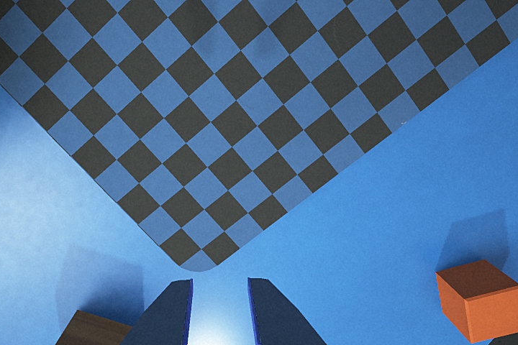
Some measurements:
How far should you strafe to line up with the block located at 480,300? Right: 127mm.
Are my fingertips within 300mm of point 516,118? Yes.
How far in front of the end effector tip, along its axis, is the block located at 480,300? 39mm.
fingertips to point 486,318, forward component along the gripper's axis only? 39mm.
